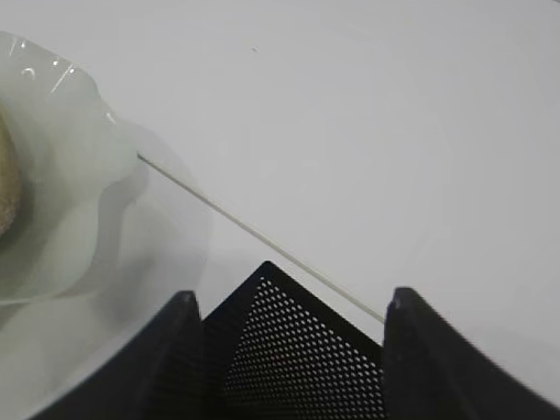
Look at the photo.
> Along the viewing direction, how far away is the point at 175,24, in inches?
18.2 inches
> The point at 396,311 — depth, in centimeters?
10.7 centimeters
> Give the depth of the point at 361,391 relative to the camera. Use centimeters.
18.0 centimeters
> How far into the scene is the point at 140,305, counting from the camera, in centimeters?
28.5 centimeters
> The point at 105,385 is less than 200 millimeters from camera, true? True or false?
true
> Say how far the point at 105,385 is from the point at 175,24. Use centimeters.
42.6 centimeters
